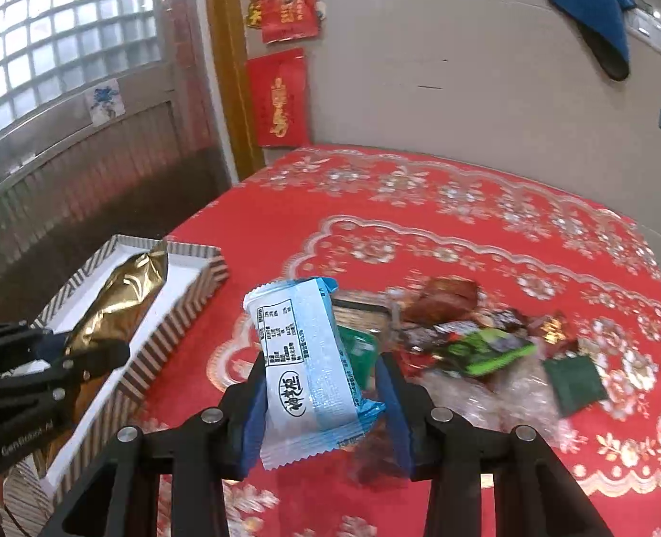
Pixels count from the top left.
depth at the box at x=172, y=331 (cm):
24.0
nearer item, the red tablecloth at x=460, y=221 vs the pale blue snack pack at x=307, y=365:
pale blue snack pack
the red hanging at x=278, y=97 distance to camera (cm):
64.4
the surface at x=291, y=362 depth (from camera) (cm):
10.1
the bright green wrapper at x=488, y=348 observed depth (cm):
18.1
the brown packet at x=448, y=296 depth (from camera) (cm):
22.9
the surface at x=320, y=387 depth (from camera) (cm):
9.3
